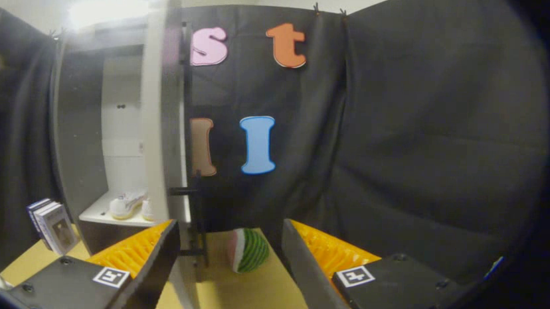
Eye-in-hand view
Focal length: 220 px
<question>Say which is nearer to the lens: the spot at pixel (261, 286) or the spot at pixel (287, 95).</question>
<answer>The spot at pixel (261, 286)</answer>
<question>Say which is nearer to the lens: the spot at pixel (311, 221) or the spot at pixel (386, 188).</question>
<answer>The spot at pixel (386, 188)</answer>
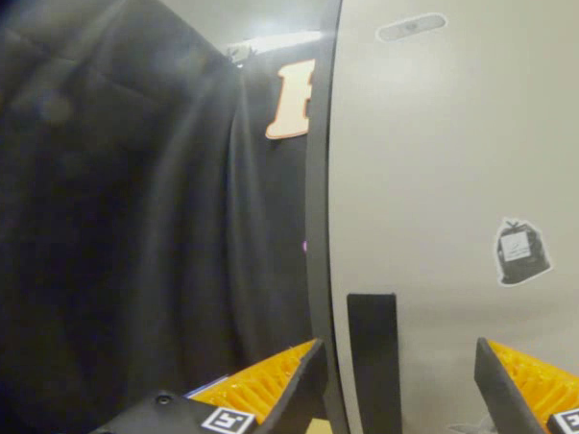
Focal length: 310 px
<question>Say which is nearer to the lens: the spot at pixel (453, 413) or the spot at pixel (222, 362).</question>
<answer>The spot at pixel (453, 413)</answer>
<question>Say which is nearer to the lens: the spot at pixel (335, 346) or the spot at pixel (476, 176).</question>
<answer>The spot at pixel (476, 176)</answer>
